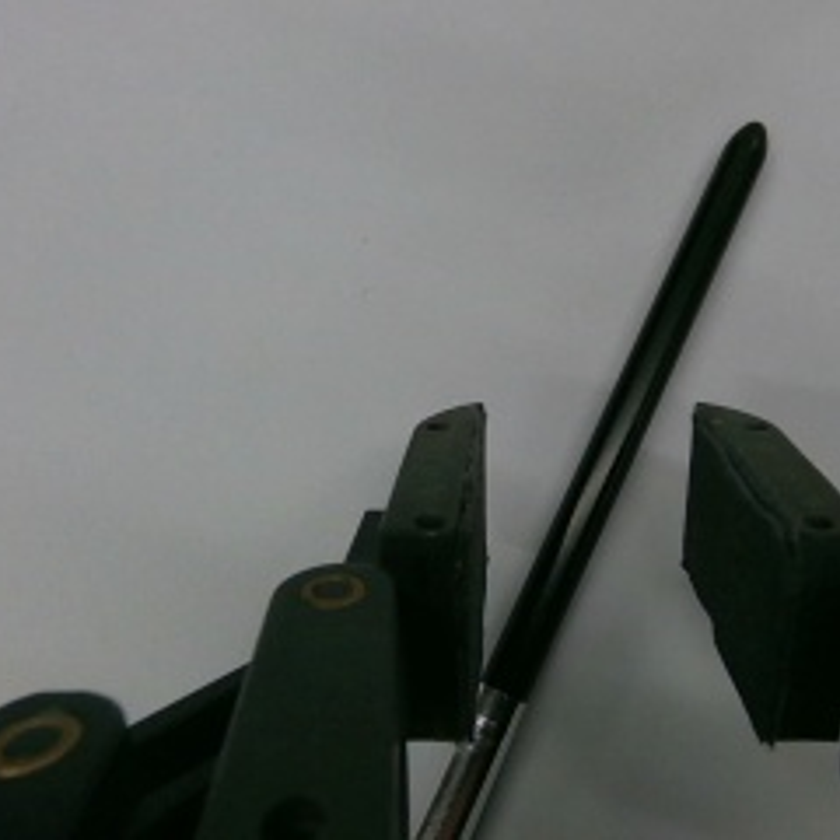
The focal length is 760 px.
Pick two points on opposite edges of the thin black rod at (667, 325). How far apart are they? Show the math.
Real span ≈ 10.1 cm
Edge pixels: (504, 690), (757, 125)
Apparent span = √((757 - 504)² + (690 - 125)²) = 619 px
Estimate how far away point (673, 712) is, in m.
0.109
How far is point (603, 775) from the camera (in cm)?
10.7
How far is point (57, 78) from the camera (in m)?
0.140
